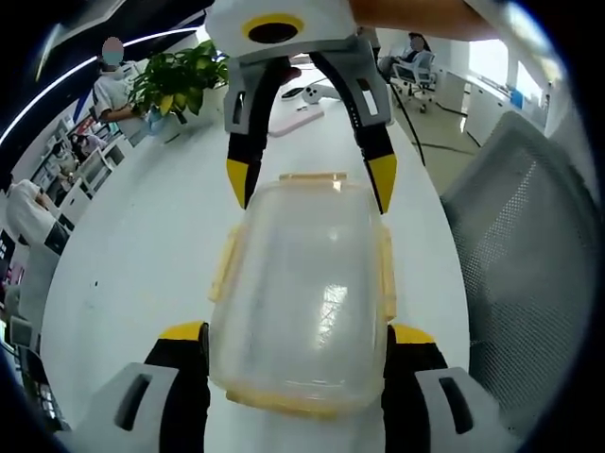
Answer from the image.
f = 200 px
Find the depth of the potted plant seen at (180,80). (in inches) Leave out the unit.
13.7

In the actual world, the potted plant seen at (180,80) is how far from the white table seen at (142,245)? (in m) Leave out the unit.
0.448

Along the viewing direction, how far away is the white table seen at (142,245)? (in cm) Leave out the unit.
26.3

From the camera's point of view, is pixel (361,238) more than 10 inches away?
no

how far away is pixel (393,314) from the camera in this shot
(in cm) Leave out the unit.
9.9

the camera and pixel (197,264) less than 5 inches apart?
no

